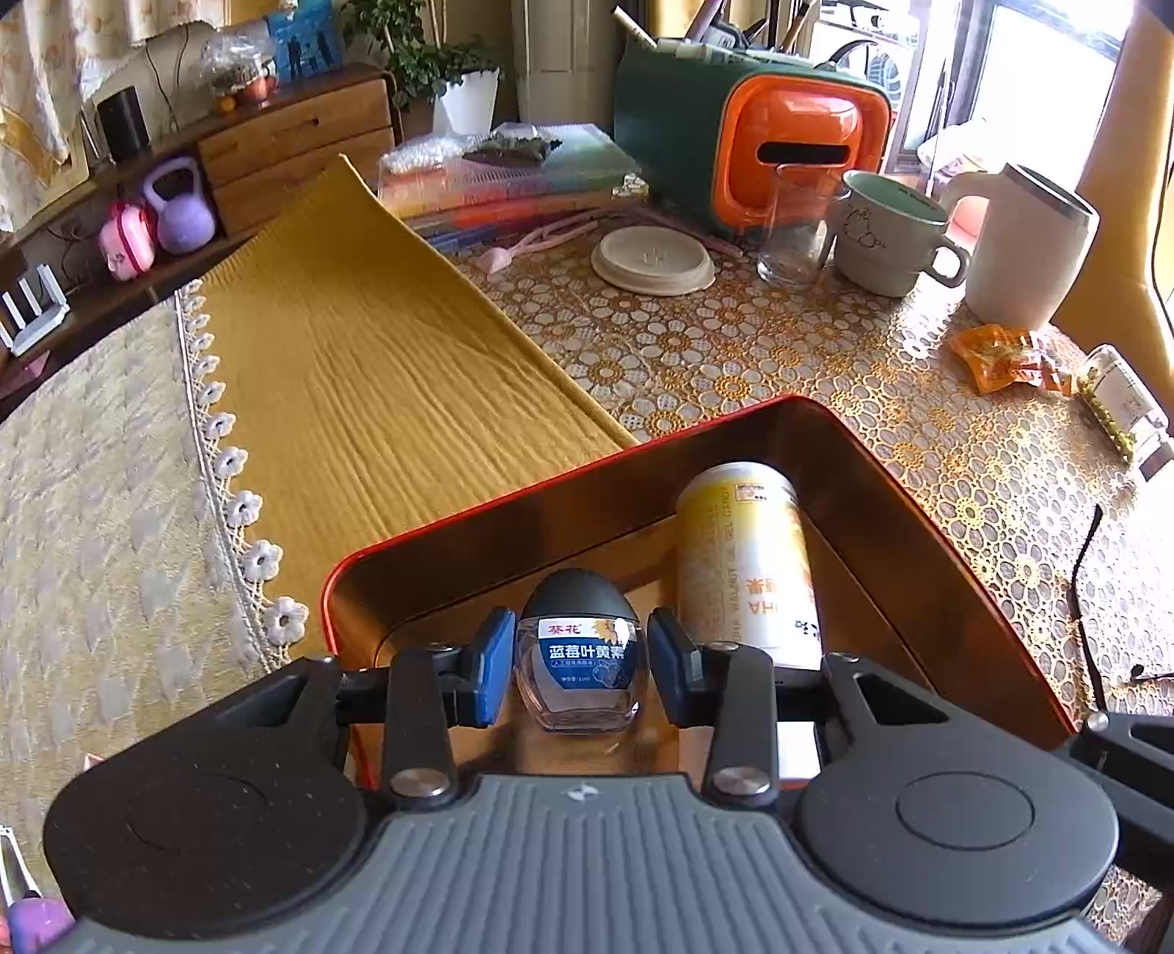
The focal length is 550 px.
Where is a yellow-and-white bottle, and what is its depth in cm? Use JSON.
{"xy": [742, 566], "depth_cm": 15.7}
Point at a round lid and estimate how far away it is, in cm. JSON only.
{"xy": [654, 257], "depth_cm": 34.6}
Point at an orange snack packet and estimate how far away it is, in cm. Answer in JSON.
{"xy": [1006, 360], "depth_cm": 28.4}
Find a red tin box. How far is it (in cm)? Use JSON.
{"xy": [844, 434], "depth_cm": 17.8}
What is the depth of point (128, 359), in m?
0.306
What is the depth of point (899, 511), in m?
0.165
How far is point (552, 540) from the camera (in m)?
0.187
